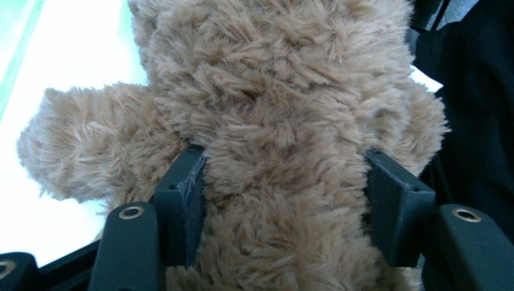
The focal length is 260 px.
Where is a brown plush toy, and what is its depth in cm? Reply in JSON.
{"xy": [280, 87], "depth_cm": 8.7}
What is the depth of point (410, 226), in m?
0.073
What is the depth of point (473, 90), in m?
0.241
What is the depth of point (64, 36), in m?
0.231
